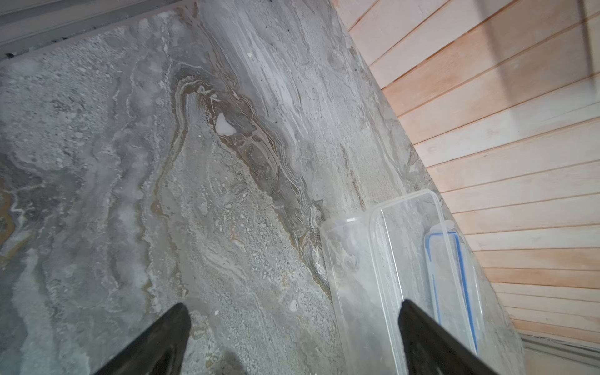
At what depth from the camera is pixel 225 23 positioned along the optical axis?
22.3cm

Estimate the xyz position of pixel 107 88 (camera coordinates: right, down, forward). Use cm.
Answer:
(-13.8, -7.2, 15.5)

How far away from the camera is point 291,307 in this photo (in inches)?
8.26

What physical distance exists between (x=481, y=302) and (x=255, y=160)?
0.63 m

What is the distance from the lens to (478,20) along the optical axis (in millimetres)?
291

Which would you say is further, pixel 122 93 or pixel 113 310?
pixel 122 93

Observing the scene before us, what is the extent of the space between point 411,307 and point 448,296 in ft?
1.40

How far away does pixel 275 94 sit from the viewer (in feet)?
0.80

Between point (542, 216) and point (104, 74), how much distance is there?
72.0cm

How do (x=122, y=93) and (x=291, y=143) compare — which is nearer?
(x=122, y=93)

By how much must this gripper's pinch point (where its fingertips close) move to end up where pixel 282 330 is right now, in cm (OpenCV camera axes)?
(-1.2, 7.3, 10.4)

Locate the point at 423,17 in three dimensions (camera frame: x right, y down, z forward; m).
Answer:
(0.192, -0.245, 0.313)

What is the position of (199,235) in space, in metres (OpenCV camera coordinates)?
(-0.078, 0.033, 0.173)

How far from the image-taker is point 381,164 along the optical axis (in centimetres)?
34.9

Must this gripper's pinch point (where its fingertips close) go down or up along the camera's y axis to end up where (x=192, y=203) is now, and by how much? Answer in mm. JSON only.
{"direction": "up", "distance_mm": 42}

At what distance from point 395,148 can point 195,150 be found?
33.8 cm

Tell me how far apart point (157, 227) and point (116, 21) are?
0.16 metres

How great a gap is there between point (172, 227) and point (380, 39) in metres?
0.40

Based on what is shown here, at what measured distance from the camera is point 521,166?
15.43 inches

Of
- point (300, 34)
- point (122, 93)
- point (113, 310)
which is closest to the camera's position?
point (113, 310)

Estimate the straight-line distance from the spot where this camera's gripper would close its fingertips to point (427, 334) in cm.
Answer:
5.2

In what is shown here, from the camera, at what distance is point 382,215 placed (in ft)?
1.06

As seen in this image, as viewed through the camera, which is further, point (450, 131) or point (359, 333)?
point (450, 131)

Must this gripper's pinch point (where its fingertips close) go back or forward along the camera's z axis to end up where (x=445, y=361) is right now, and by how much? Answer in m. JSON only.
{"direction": "back", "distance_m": 0.027}

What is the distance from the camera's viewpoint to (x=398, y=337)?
29.8cm

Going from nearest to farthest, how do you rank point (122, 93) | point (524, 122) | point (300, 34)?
point (122, 93)
point (300, 34)
point (524, 122)

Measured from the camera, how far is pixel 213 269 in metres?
0.17
